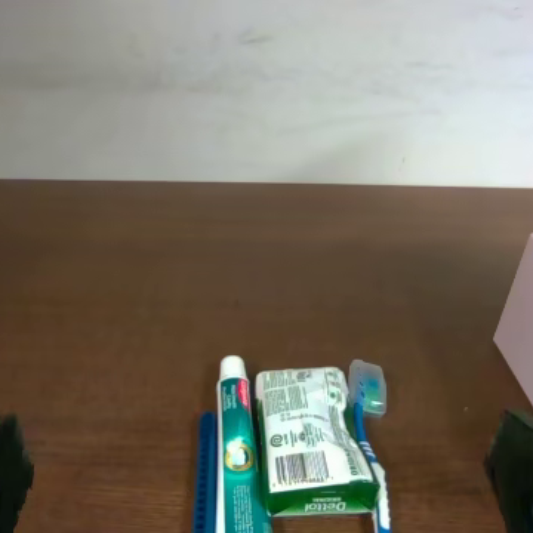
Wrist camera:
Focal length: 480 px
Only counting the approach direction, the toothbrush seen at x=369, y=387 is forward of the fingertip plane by 172 mm.
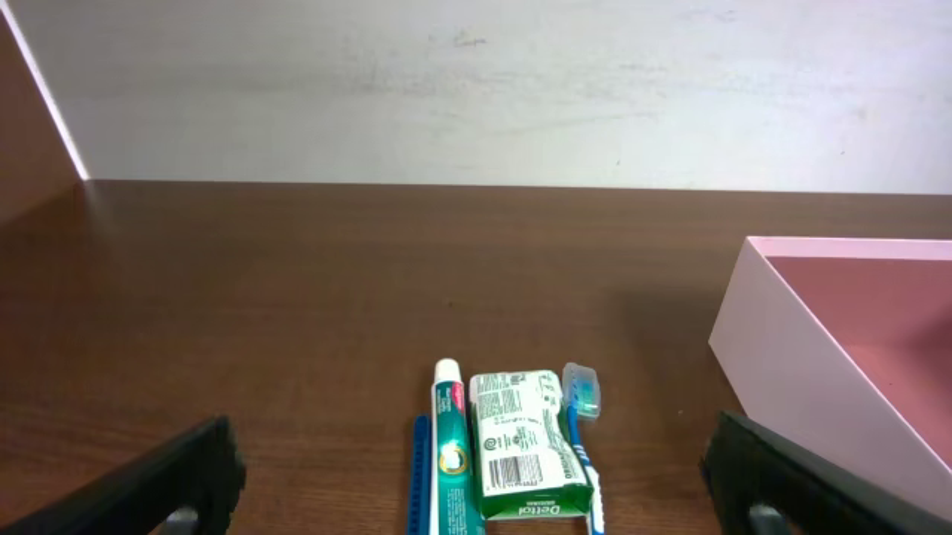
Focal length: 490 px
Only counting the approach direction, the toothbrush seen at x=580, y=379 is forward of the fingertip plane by 184 mm.
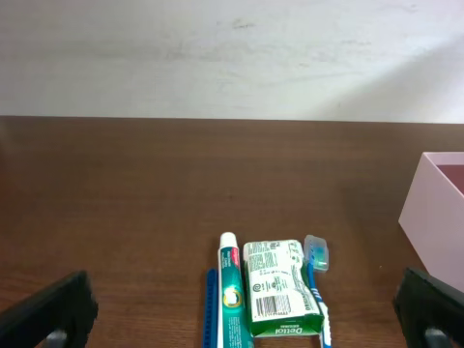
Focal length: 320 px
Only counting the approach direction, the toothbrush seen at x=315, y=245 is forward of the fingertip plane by 186 mm.
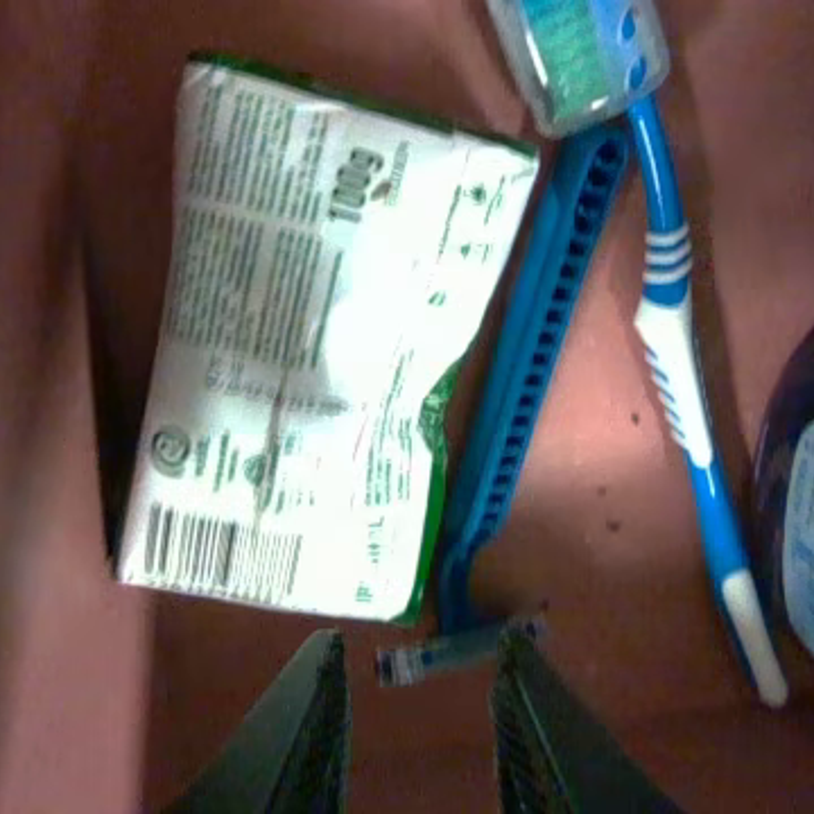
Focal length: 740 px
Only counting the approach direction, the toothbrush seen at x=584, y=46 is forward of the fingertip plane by 64 mm.
